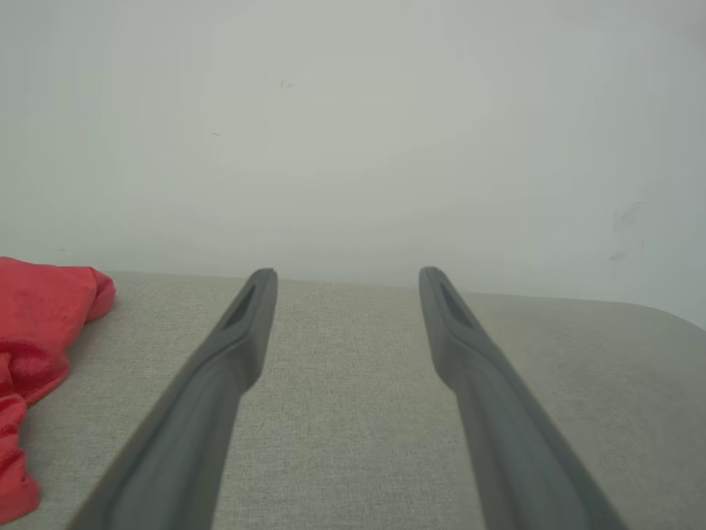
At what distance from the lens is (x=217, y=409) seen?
70 mm

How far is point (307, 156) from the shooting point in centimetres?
61.0

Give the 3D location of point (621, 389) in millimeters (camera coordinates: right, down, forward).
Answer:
(279, 130, 366)

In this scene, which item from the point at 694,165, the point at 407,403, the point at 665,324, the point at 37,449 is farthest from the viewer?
the point at 694,165

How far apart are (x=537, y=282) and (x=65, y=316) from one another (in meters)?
0.810

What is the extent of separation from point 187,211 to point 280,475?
50.8 centimetres

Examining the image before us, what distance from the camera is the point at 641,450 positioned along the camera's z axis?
0.973 ft

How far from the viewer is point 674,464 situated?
286 millimetres

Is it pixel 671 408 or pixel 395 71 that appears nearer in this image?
pixel 671 408

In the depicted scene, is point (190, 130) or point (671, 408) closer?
point (671, 408)

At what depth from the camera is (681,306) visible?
89.2 cm

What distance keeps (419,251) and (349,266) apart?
142mm

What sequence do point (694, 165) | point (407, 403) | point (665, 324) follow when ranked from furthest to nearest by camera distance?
point (694, 165) → point (665, 324) → point (407, 403)

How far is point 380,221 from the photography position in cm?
67.7

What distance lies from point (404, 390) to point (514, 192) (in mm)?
519

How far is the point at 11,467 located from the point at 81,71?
1.806 ft

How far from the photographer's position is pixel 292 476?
9.51 inches

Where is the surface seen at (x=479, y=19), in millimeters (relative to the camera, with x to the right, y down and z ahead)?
(203, -393, 553)

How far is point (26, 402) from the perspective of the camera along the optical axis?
254mm

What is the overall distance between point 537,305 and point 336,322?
0.320 meters

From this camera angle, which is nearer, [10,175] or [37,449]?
[37,449]

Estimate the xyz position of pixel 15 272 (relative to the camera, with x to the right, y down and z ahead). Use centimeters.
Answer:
(-27.6, 0.6, 29.0)

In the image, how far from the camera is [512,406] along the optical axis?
6.3cm
